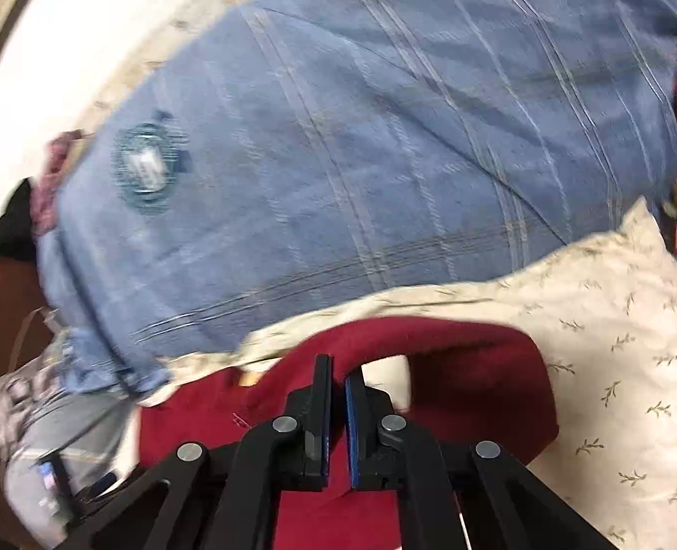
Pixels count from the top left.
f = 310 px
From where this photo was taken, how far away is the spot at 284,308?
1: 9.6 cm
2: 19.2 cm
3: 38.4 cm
3
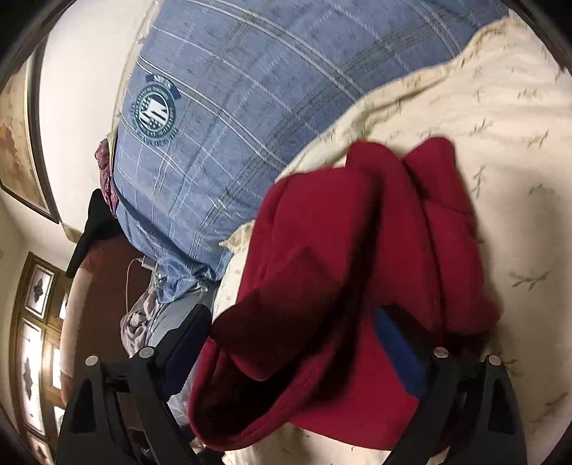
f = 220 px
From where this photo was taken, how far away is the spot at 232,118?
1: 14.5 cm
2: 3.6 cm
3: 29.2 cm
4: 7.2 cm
3
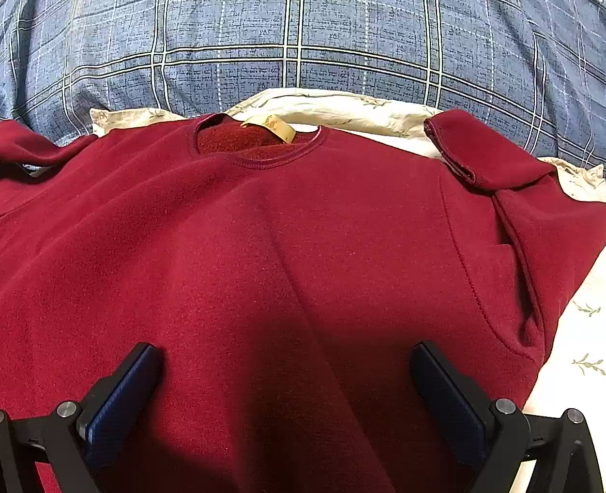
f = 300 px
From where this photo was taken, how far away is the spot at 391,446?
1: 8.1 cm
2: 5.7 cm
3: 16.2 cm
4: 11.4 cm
1
